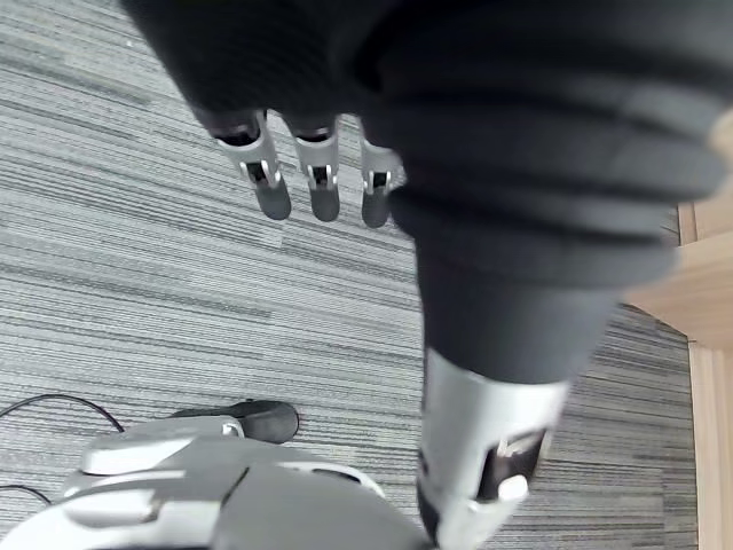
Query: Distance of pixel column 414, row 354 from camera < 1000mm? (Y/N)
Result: Y.
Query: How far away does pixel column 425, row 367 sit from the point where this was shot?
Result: 70mm.
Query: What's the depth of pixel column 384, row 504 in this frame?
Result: 90mm.
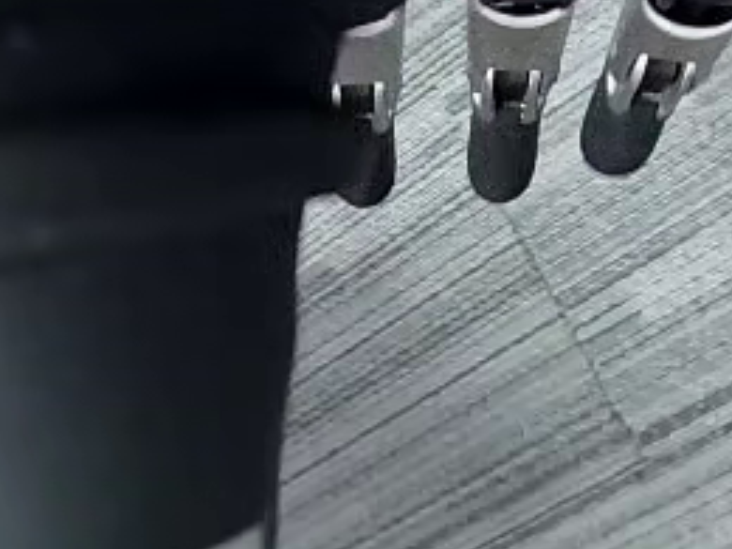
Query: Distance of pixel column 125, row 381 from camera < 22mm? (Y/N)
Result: N.
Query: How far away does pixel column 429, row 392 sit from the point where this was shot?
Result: 603mm.
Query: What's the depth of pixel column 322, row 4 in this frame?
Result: 57mm.
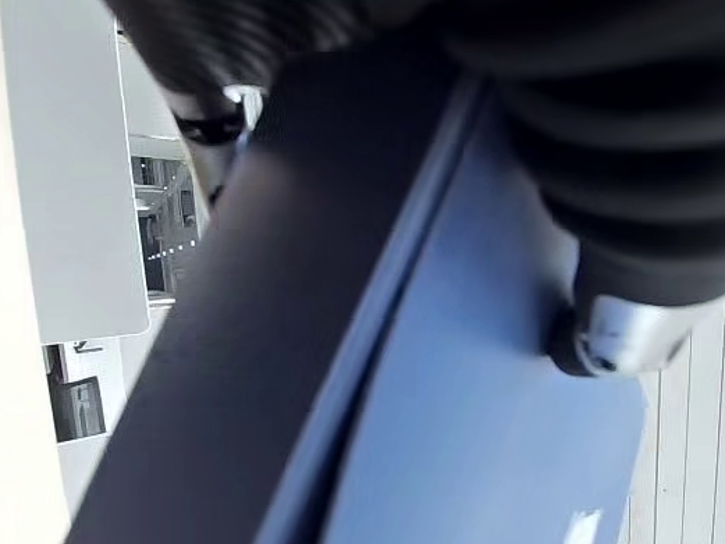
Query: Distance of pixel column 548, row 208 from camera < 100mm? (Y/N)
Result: Y.
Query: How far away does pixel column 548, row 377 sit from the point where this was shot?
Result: 91mm.
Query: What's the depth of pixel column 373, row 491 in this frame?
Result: 62mm.
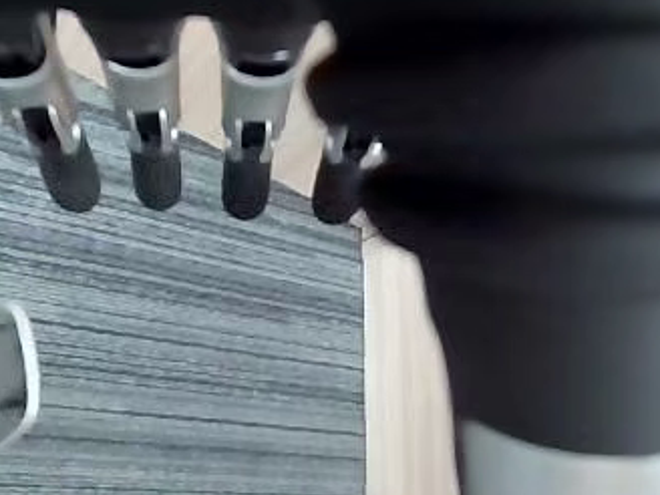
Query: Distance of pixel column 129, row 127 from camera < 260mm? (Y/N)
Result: Y.
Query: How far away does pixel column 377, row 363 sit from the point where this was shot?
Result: 557mm.
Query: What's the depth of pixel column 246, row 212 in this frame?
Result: 171mm.
